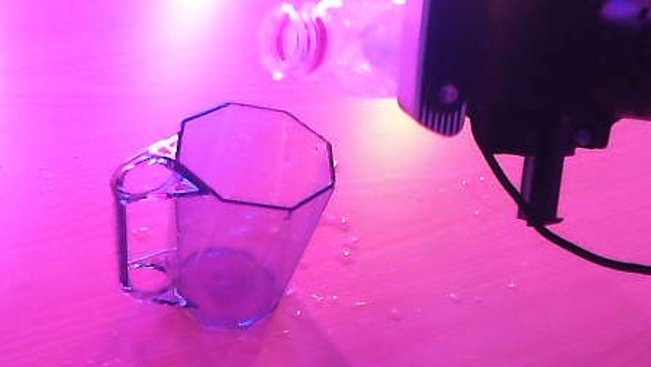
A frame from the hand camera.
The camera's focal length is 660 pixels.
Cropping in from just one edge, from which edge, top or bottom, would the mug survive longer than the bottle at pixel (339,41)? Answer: Top.
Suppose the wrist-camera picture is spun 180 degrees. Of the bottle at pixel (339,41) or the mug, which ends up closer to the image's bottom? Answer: The bottle.
